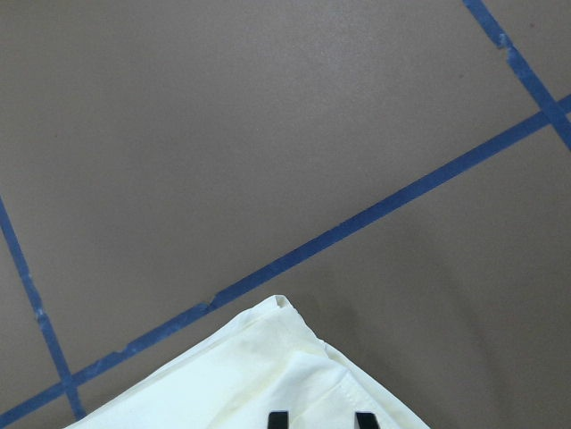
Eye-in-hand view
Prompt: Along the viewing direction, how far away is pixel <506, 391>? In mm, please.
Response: around 252 millimeters

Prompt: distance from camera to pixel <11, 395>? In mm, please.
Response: around 325 millimeters

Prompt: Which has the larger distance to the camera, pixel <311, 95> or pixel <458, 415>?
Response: pixel <311, 95>

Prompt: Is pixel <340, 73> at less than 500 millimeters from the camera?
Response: yes

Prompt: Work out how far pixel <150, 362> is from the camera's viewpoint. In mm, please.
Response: around 303 millimeters

